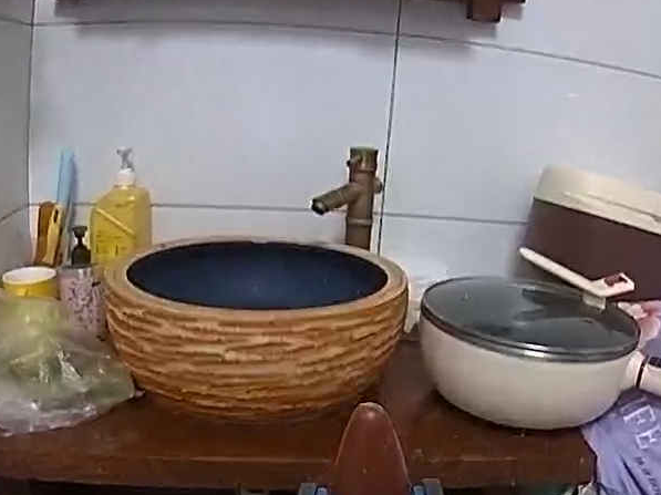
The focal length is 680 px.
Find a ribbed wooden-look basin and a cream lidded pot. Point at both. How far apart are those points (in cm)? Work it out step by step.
Ribbed wooden-look basin: pixel (255, 321), depth ~ 68.9 cm
Cream lidded pot: pixel (530, 354), depth ~ 73.4 cm
Gap in the image plane ~ 29.6 cm
Depth gap = 73.4 - 68.9 = 4.5 cm
Total distance = sqrt(gap in the image plane**2 + depth gap**2) = sqrt(29.6**2 + 4.5**2) = 29.9 cm
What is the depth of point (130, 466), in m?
0.683
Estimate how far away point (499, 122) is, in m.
1.093
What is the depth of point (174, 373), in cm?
72.3
